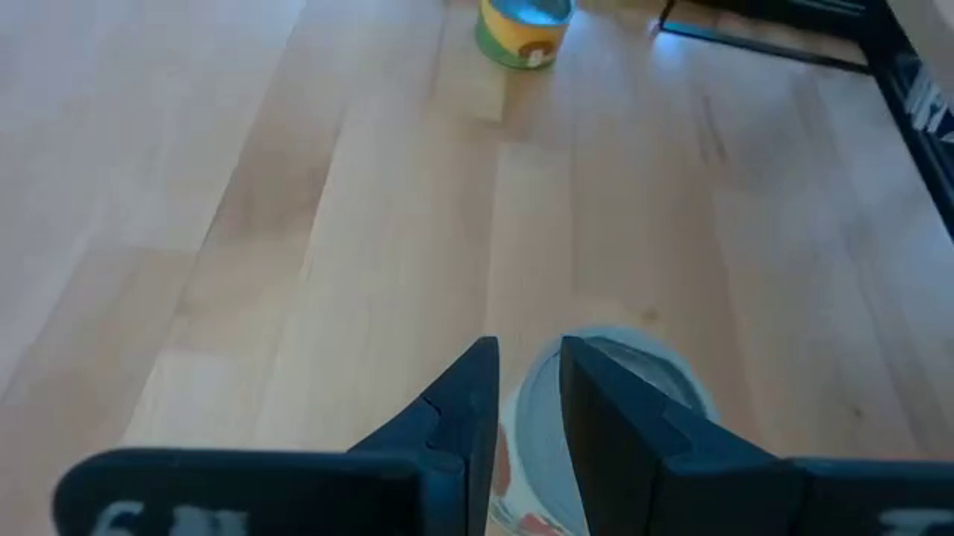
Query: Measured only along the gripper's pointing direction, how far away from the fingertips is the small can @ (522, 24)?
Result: 252 mm.
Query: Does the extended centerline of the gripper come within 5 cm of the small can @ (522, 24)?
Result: no
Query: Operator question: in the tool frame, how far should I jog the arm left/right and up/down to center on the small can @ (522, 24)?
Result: Right 16 mm, up 101 mm.
